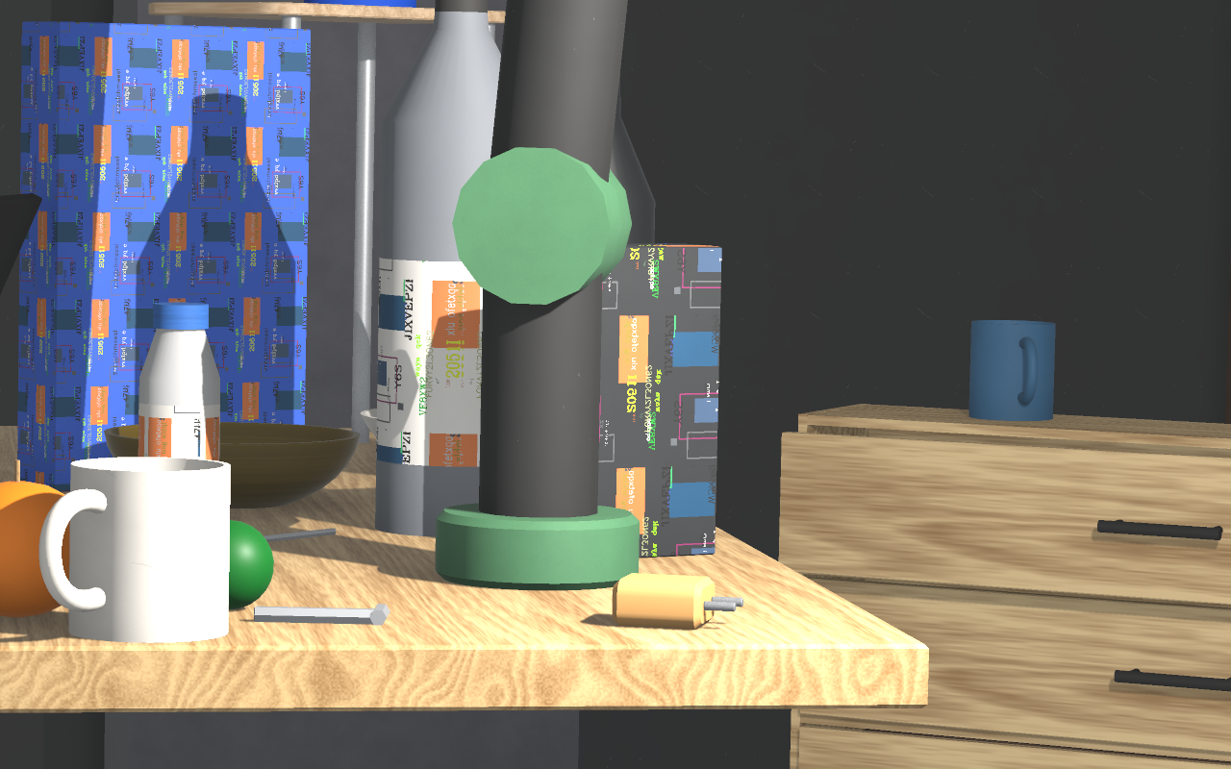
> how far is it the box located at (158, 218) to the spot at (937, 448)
about 4 ft
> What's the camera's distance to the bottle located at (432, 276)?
about 7 ft
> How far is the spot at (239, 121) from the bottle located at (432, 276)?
about 1 ft
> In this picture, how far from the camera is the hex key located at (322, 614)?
about 6 ft
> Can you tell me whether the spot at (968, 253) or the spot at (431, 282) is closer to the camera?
the spot at (431, 282)
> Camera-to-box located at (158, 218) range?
about 8 ft
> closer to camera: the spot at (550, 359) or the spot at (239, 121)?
the spot at (550, 359)
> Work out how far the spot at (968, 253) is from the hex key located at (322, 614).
about 13 ft
